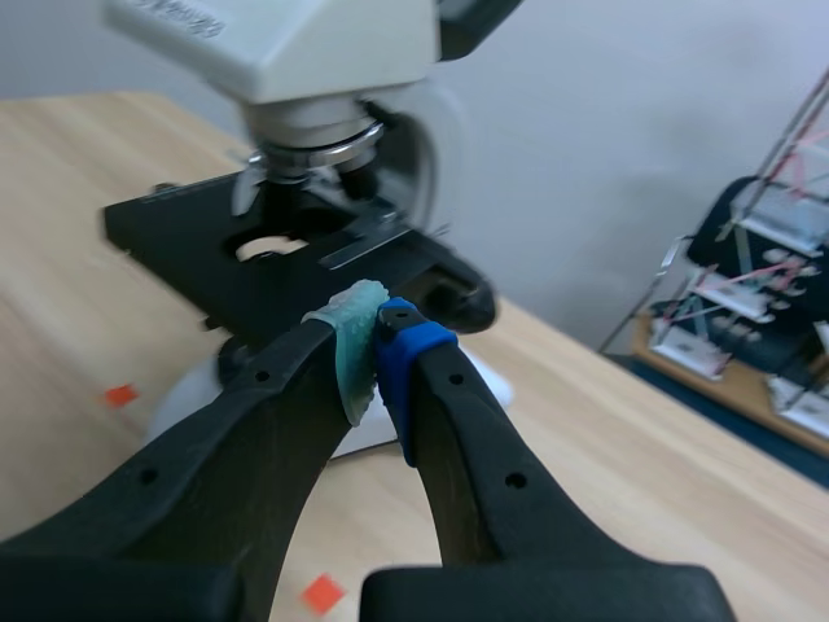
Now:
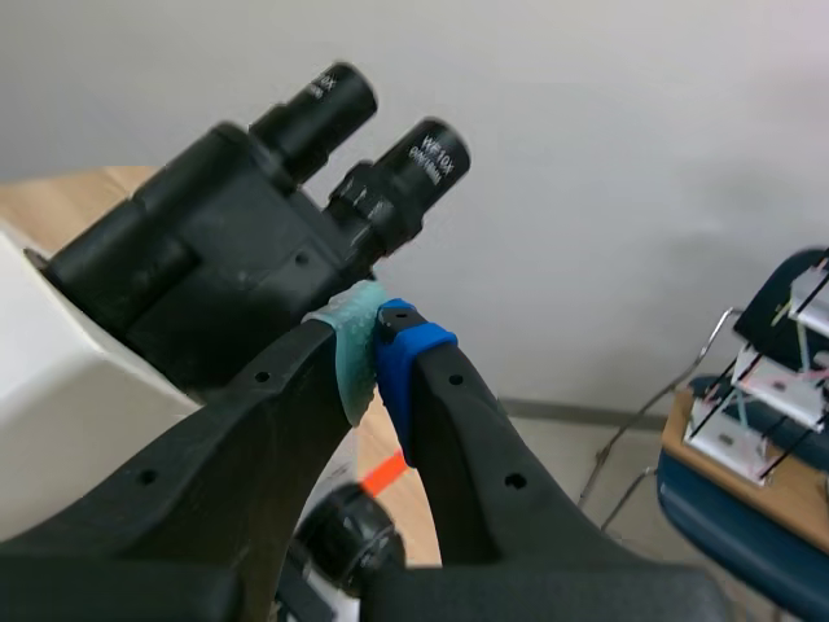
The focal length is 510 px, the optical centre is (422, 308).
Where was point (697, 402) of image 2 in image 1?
[657, 320]
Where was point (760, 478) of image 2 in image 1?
[715, 375]
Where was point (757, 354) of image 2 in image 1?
[706, 270]
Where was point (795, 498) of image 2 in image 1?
[743, 389]
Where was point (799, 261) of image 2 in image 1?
[738, 185]
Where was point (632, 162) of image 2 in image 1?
[592, 106]
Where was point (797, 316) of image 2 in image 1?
[739, 222]
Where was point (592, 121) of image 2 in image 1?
[557, 66]
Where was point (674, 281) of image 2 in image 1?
[629, 220]
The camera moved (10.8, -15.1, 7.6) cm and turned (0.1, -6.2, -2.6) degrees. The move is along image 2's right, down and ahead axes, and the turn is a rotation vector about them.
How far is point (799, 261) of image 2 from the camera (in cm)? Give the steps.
In image 1: (738, 185)
Lens distortion: small
Corrected for the turn = (738, 185) rotated by (-0.1, 6.2, 2.6) degrees = (826, 193)
Parallax in y = 193 - 261 = -68 px
Pixels from centre = 193 - 308 = -115 px
Depth = (focal length * move down - pixels from centre * move ahead) / parallax = (510 * (-15.1) - (-115) * 7.6) / (-68) = (-7701 - (-874)) / (-68) = -6827 / (-68) = 100.4 cm
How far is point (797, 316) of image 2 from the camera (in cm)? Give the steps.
In image 1: (739, 222)
Lens distortion: small
Corrected for the turn = (739, 222) rotated by (-0.1, 6.2, 2.6) degrees = (825, 233)
Parallax in y = 233 - 316 = -83 px
Pixels from centre = 233 - 308 = -75 px
Depth = (focal length * move down - pixels from centre * move ahead) / parallax = (510 * (-15.1) - (-75) * 7.6) / (-83) = (-7701 - (-570)) / (-83) = -7131 / (-83) = 85.9 cm
